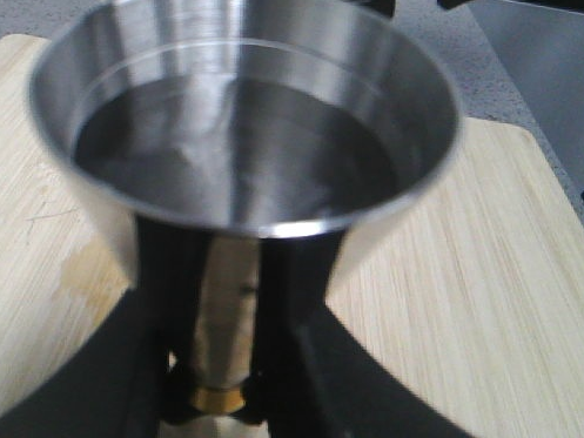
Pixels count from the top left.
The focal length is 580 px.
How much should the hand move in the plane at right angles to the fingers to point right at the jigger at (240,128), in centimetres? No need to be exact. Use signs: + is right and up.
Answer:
(+0, +4)
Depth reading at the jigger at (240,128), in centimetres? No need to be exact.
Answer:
9
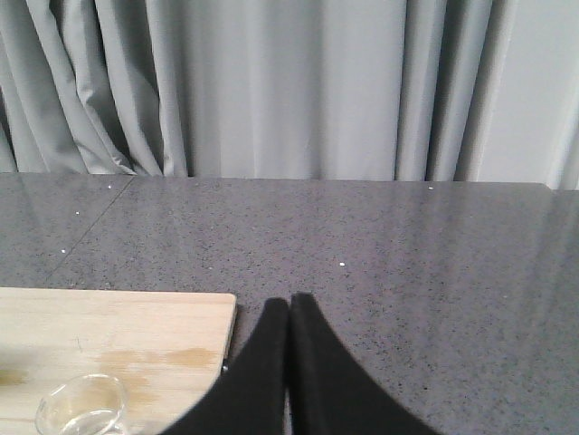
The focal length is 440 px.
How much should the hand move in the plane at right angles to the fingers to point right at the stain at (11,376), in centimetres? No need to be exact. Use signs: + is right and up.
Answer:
(-22, -18)
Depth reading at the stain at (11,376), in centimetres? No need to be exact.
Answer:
35
